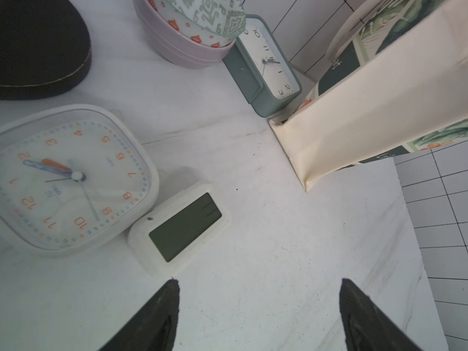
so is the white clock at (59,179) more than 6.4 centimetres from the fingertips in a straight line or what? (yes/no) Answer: yes
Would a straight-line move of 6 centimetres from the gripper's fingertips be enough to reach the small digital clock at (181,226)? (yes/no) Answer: no
